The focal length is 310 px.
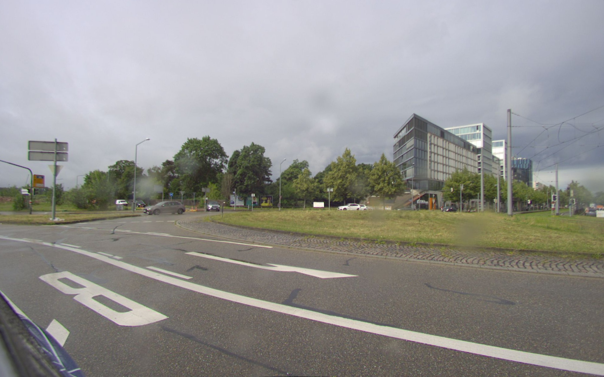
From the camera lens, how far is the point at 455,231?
12.6 meters

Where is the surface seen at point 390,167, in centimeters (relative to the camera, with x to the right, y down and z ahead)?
(2012, -415, 6804)

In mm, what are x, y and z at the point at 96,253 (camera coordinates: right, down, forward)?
(-5500, 1747, 8585)

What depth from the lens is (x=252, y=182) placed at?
7233 centimetres

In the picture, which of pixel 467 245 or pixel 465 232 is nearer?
pixel 467 245

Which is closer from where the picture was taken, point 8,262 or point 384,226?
point 8,262

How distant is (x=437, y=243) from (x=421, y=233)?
2668mm

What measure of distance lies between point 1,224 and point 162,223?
30.6 feet

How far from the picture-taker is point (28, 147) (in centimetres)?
1900

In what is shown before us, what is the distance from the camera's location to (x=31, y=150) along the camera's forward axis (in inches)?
751

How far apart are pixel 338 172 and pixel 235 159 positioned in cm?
2688

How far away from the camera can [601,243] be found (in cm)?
969

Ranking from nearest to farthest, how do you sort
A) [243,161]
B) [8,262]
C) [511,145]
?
1. [8,262]
2. [511,145]
3. [243,161]

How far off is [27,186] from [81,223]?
108 feet

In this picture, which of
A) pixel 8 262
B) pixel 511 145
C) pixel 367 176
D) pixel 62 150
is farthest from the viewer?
pixel 367 176

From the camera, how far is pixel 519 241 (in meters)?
9.59

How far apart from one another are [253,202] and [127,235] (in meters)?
65.7

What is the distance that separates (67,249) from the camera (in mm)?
9267

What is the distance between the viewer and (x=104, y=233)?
14.6 metres

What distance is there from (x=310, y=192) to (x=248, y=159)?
60.2 feet

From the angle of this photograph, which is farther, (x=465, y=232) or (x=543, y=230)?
(x=543, y=230)

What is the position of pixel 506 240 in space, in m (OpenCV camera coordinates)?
(6.30, 1.57, 9.46)

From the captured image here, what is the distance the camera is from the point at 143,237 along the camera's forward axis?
12.2 meters
